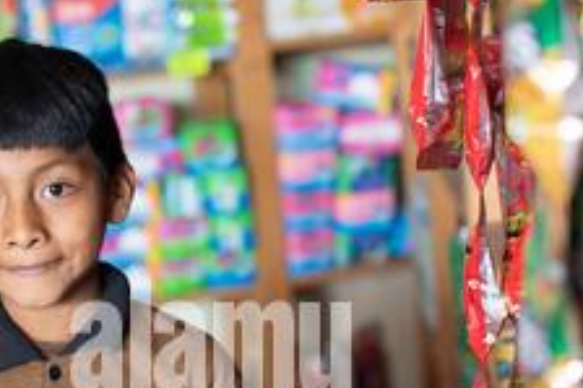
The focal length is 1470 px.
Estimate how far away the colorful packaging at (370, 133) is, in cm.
325.2
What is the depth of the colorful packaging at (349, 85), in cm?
326.2
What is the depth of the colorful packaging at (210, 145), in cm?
310.4
